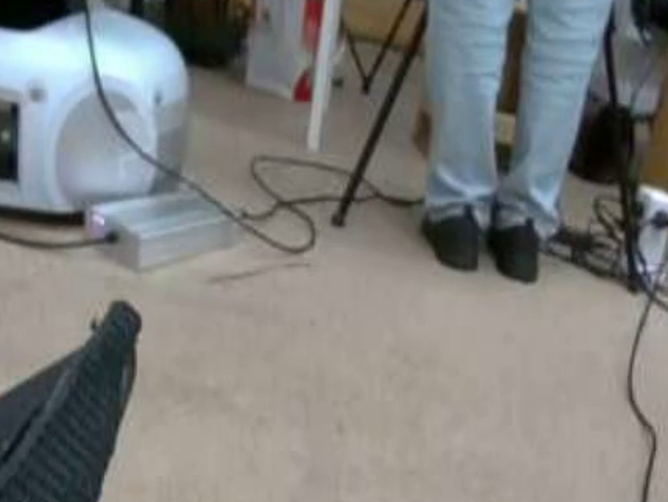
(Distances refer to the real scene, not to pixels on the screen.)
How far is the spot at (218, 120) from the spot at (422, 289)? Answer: Approximately 98.8 cm
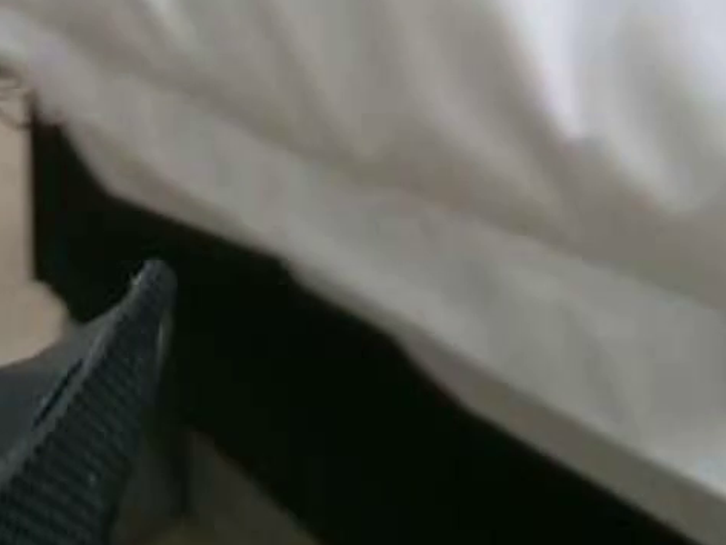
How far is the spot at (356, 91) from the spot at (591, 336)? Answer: Approximately 10.7 cm
